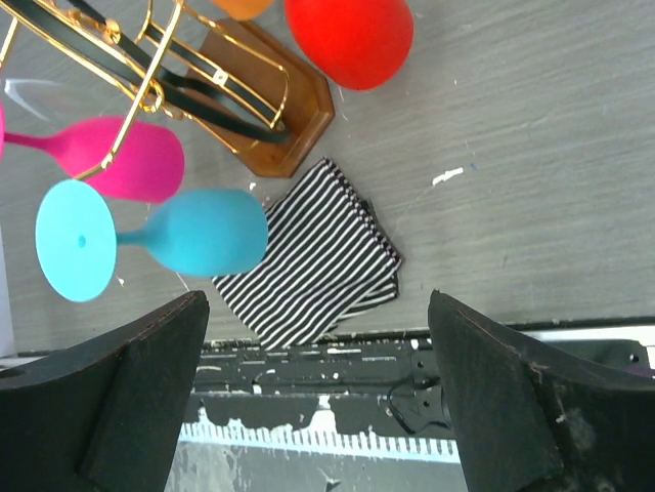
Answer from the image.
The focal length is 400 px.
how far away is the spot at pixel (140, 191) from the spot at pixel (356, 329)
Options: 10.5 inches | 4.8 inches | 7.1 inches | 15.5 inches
10.5 inches
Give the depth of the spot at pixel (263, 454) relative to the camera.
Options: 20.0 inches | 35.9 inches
20.0 inches
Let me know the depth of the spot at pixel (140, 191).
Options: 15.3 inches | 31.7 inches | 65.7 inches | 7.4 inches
15.3 inches
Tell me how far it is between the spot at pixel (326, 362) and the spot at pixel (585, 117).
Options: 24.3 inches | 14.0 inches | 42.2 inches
14.0 inches
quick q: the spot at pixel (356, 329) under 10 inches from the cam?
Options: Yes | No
No
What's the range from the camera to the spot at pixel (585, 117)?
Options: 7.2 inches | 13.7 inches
13.7 inches
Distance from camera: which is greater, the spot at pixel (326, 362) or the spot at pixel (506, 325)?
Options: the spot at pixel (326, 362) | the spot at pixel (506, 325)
the spot at pixel (326, 362)
